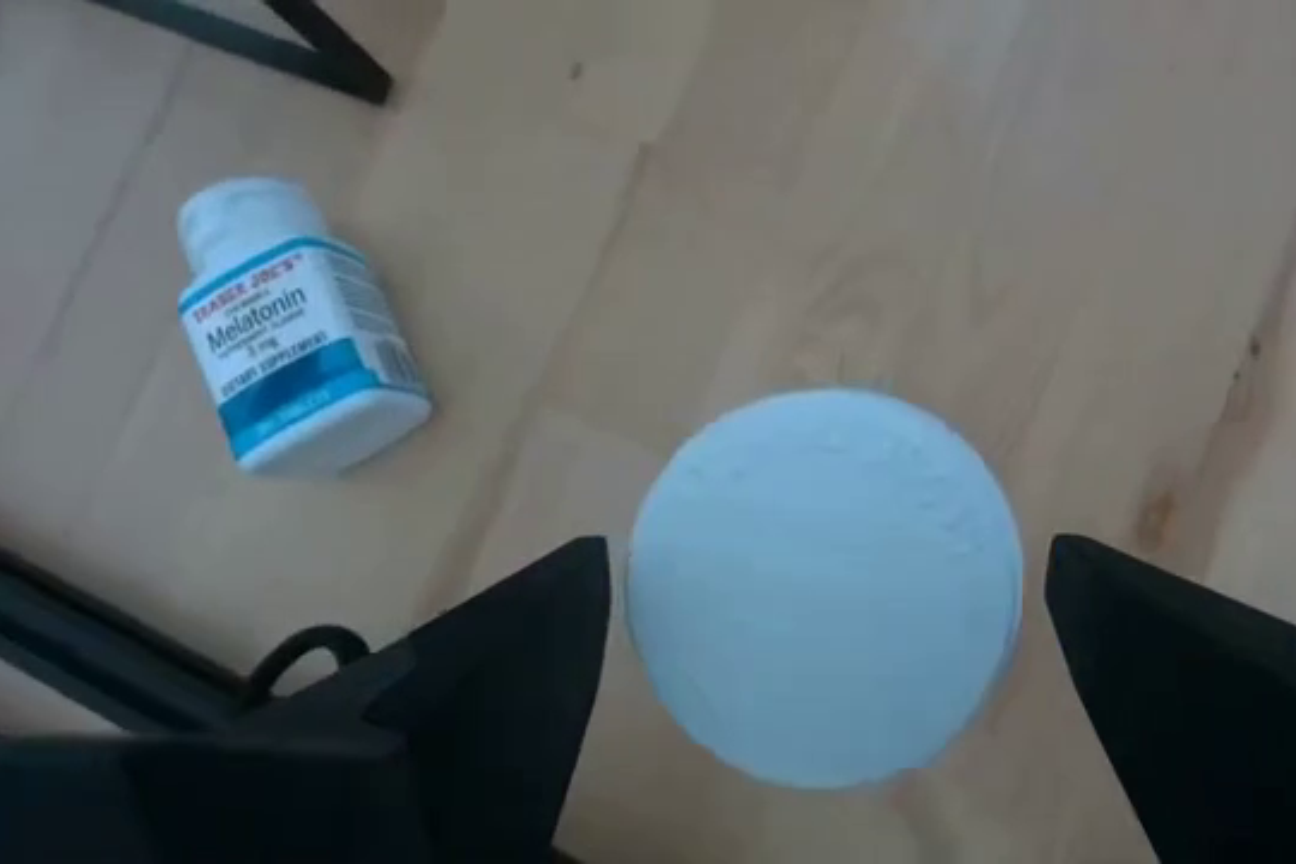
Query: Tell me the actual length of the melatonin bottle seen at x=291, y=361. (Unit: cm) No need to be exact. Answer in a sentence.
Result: Lengthwise, the melatonin bottle seen at x=291, y=361 comes in at around 9cm.
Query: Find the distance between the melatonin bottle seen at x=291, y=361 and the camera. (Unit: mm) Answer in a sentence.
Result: The camera sees the melatonin bottle seen at x=291, y=361 at a depth of 220mm.
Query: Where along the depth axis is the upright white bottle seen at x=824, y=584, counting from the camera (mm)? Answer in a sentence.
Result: The depth of the upright white bottle seen at x=824, y=584 is 99mm.
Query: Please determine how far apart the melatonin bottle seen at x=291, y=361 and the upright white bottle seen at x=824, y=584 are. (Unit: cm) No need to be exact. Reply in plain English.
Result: Straight-line distance, the melatonin bottle seen at x=291, y=361 to the upright white bottle seen at x=824, y=584: 19cm.
